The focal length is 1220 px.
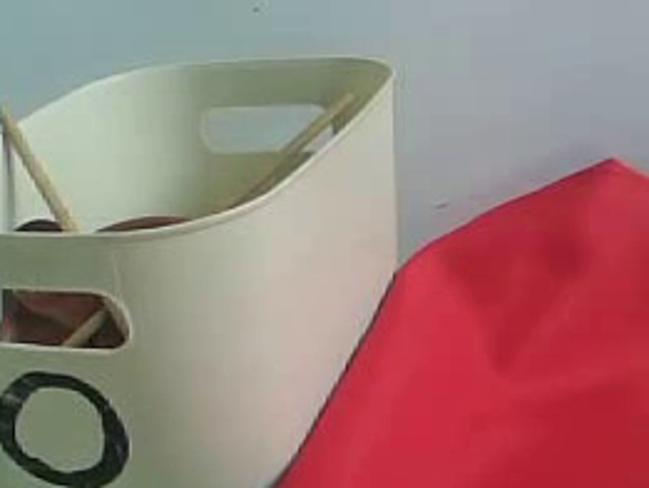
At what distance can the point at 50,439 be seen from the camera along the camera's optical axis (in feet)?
1.638

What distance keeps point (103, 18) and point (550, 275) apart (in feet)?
0.954

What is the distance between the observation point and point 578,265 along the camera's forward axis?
0.594 meters

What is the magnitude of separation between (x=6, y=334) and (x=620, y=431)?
0.857 feet

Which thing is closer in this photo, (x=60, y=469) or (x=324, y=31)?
(x=60, y=469)

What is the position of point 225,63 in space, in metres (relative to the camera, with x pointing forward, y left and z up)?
(0.669, 0.054, 0.098)

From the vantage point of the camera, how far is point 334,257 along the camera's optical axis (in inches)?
20.90

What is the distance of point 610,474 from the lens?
505 mm

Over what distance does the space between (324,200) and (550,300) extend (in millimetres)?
143

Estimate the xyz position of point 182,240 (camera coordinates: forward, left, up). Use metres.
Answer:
(0.443, 0.051, 0.001)

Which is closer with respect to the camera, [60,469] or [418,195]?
[60,469]

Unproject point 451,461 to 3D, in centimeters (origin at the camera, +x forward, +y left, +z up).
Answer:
(52.1, -5.3, -9.1)

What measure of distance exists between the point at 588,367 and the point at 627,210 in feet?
0.261

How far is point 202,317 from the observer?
45.7 centimetres

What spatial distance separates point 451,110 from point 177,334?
271mm

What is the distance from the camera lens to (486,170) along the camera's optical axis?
0.686 metres

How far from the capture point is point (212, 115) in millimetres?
687

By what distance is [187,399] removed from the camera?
470mm

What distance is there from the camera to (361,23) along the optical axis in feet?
2.181

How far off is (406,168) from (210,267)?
26.4 centimetres
